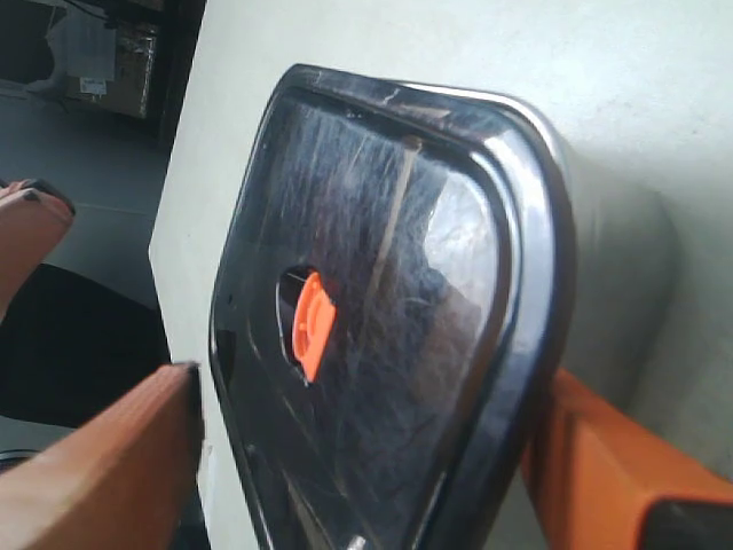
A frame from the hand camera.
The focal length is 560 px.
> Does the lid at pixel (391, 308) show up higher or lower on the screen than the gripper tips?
The lid at pixel (391, 308) is higher in the 2D image.
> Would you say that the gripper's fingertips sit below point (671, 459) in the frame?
No.
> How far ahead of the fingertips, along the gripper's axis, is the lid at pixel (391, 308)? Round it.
Still 1 centimetre.
